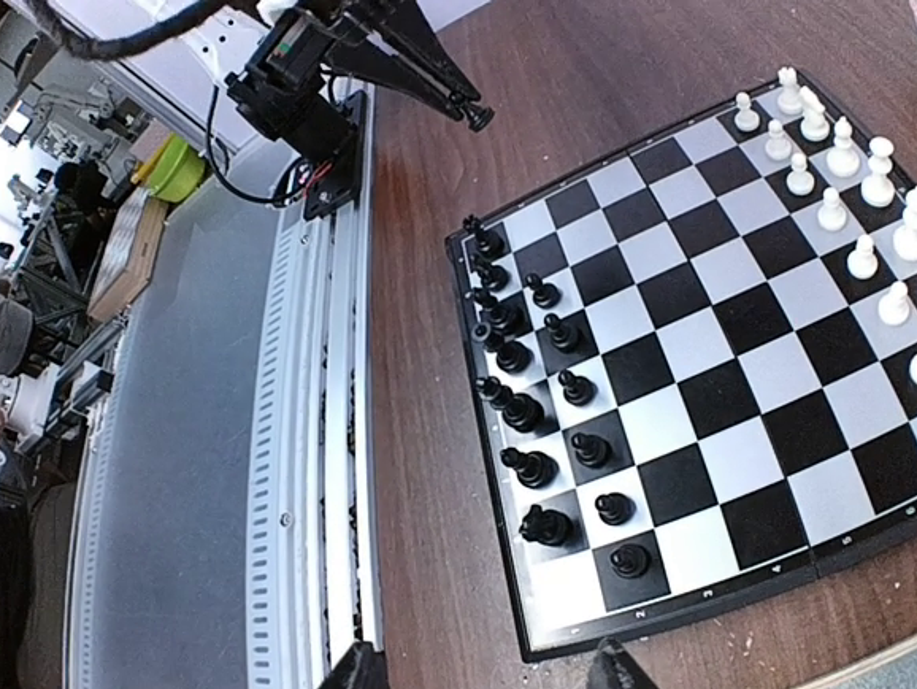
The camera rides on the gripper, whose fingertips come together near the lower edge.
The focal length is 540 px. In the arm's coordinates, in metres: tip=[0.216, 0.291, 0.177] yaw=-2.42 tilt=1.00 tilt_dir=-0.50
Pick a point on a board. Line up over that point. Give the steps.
Board: at (762, 416)
Where the gripper would land: (653, 643)
Gap right in the image ≈ 0.067 m
Gap up in the image ≈ 0.093 m
Image right, in the arm's axes = (cos(yaw), sin(yaw)) = (cos(-2.42), sin(-2.42)) = (-0.751, -0.661)
Image up, in the arm's axes = (-sin(yaw), cos(yaw)) = (0.661, -0.751)
Move = gap right × image right + gap up × image up = 0.067 × (-0.751, -0.661) + 0.093 × (0.661, -0.751) = (0.011, -0.114) m
New position = tip + move = (0.216, 0.291) + (0.011, -0.114) = (0.227, 0.177) m
Distance to move = √(0.011² + (-0.114)²) = 0.115 m
Lined up to begin with (within 0.02 m)? 0.115 ≥ 0.02, so no
